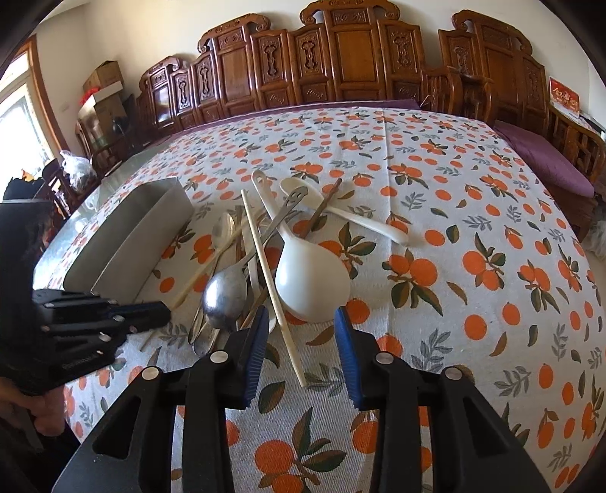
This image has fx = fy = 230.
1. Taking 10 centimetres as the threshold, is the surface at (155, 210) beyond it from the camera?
Yes.
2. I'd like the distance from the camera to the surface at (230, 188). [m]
0.32
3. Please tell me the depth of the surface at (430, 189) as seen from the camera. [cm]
24
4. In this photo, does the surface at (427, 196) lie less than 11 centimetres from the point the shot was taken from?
No.
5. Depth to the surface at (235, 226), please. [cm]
26
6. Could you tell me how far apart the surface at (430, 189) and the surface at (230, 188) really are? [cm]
27
